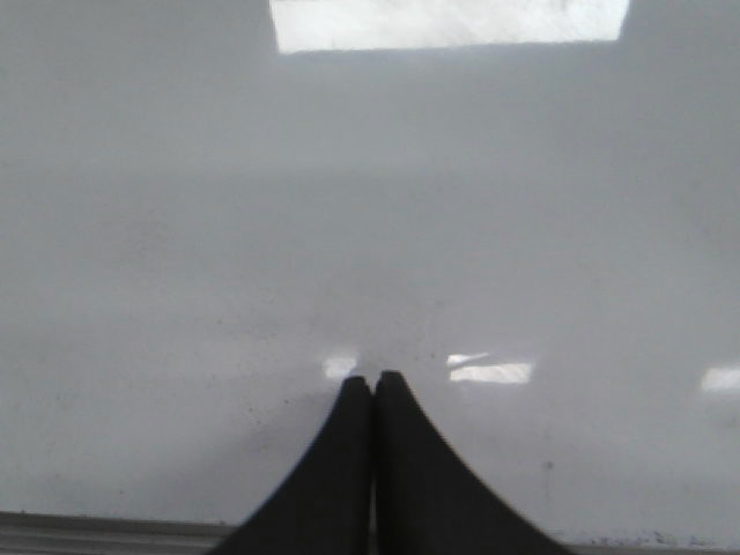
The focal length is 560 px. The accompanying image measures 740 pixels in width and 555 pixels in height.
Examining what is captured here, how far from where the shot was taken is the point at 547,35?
13.9 centimetres

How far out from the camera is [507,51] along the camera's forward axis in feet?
0.459

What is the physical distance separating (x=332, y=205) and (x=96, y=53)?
0.073 metres

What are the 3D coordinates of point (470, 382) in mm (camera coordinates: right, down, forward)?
(22, 27, 133)

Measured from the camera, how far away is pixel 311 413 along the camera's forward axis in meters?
0.134

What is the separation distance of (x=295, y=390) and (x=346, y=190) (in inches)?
1.97

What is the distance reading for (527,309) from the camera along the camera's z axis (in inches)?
5.26

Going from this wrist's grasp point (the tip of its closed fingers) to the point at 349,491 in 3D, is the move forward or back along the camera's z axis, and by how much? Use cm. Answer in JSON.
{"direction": "back", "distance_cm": 4.3}

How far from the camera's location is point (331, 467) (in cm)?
8.0

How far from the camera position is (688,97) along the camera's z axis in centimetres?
13.5

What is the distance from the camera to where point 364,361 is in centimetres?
13.5

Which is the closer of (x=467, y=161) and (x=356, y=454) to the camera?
(x=356, y=454)

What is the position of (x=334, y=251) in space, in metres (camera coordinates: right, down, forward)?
(-0.010, -0.003, 0.138)

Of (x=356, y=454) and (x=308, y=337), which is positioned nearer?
(x=356, y=454)

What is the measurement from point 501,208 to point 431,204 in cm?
1.7

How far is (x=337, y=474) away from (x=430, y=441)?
0.65 inches

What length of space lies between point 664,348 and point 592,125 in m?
0.055

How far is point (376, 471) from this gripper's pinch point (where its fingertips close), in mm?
22

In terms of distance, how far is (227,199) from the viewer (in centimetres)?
14.1

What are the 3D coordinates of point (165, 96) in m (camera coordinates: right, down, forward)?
(-0.053, -0.043, 0.145)

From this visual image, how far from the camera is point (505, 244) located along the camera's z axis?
135 mm

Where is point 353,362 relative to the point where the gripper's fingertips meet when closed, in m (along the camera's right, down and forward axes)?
(-0.006, -0.009, 0.018)

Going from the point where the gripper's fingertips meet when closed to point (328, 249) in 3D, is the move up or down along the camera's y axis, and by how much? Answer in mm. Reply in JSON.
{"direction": "up", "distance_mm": 36}

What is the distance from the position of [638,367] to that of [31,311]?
0.146m
